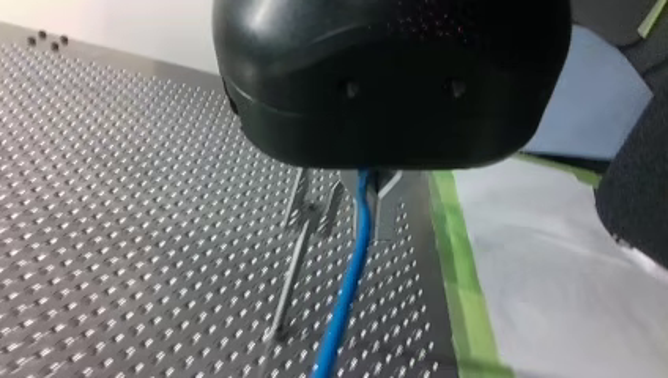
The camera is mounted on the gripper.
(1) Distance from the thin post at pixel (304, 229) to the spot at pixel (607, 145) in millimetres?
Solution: Roughly 741 mm in a straight line.
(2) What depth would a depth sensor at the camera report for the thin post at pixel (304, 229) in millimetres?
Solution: I'd estimate 315 mm.
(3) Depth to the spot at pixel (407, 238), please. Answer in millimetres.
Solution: The camera is 524 mm from the spot at pixel (407, 238).
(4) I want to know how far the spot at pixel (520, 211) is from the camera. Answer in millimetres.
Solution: 654 mm from the camera.
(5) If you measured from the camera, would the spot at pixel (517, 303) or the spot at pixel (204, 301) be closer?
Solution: I'd say the spot at pixel (204, 301).
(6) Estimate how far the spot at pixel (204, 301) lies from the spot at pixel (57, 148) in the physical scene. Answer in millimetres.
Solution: Around 245 mm, point to point.
